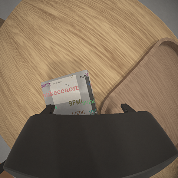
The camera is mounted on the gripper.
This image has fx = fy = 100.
- the tray near (161,91) depth (cm): 17.4
- depth at the box near (70,94) (cm): 18.0
- the box near (70,94) distance from the point at (31,15) (cm): 27.4
